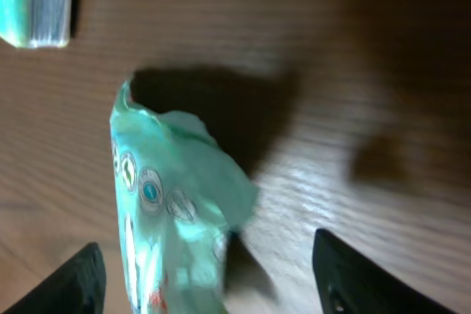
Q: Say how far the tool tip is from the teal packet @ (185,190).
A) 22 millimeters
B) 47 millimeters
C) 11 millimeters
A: A) 22 millimeters
